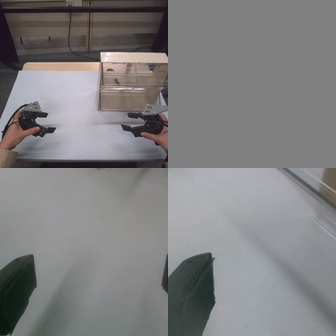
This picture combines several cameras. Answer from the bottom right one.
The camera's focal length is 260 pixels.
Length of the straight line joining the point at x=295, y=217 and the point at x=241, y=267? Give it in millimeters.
75 mm

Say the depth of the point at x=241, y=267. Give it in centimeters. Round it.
22 cm

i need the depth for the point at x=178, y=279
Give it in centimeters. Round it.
8 cm

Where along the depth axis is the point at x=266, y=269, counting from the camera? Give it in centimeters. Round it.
22 cm

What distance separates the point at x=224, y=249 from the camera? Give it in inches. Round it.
9 in

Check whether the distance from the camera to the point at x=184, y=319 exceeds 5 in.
nope

